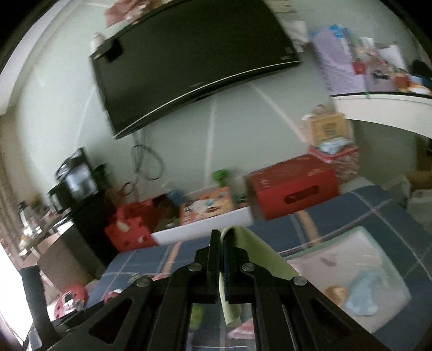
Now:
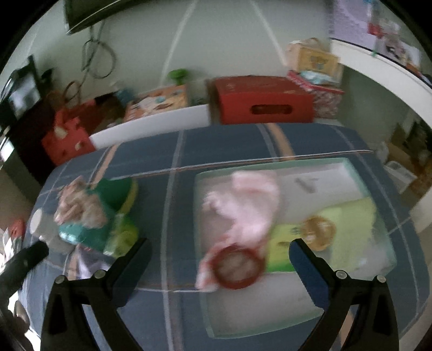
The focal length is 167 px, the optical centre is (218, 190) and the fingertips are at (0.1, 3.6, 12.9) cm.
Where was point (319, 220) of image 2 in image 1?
[335, 287]
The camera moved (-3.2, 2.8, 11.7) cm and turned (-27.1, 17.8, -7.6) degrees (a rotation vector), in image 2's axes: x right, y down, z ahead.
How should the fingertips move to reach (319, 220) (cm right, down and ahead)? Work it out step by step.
Same point in image 1: (335, 287)
Lens distortion: too large to triangulate
Depth ≈ 20.5 cm
Right of the camera ≈ 14.4 cm
Down from the camera ≈ 4.4 cm
Offset = (right, down, depth) - fingertips = (14.4, 4.4, 20.5) - (0.1, 3.6, 12.9) = (14.3, 0.8, 7.6) cm
Would the fingertips close on that exact spot? no
